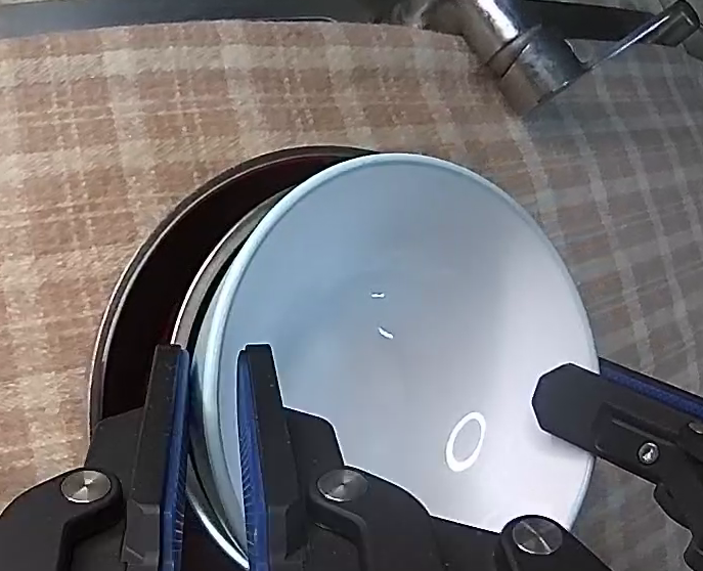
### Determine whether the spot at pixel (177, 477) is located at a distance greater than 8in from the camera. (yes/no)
No

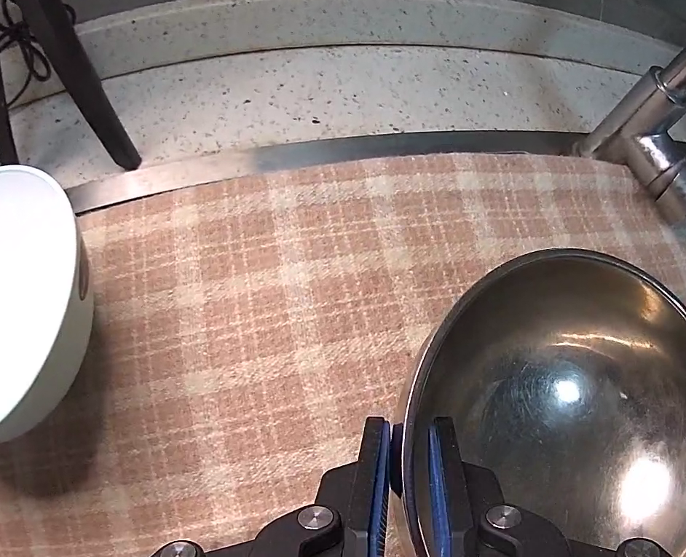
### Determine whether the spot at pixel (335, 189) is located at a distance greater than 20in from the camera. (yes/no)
No

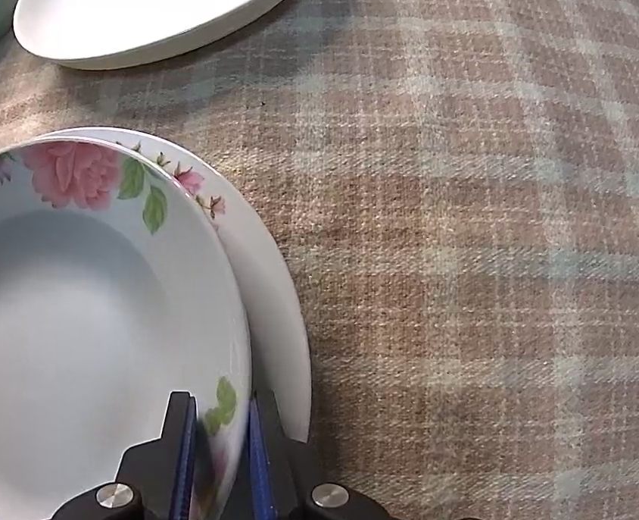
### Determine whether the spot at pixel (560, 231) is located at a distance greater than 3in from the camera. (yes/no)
Yes

